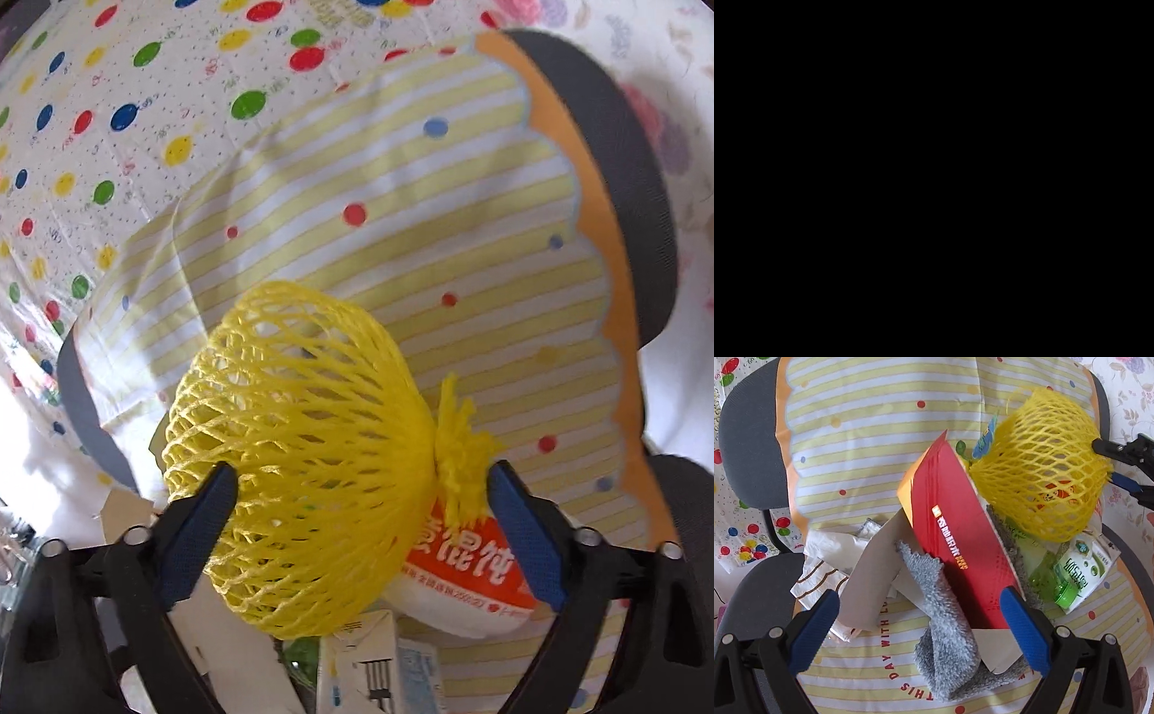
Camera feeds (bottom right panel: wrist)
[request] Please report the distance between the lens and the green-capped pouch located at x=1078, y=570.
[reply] Around 7.9 in.
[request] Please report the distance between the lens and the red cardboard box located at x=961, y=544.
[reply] Around 5.7 in.
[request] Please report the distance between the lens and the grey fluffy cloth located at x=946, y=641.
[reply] Around 6.0 in.
